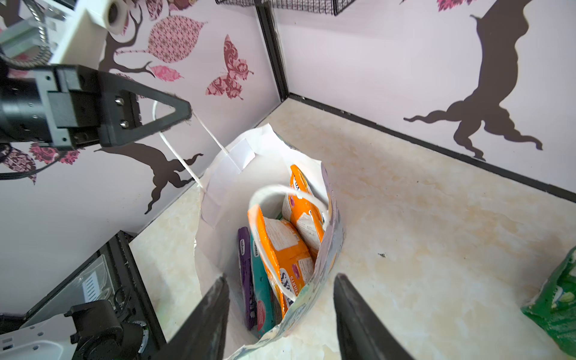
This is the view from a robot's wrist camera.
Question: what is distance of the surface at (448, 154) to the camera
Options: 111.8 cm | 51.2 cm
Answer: 51.2 cm

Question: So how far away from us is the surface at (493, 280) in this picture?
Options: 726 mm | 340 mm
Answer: 340 mm

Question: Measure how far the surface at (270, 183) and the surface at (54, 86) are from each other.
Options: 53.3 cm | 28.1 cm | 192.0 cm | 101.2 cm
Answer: 28.1 cm

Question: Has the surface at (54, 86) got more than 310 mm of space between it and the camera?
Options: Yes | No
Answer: No

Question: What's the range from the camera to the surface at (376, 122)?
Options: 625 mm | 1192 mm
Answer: 625 mm

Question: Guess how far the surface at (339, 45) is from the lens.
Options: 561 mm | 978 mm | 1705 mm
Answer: 561 mm

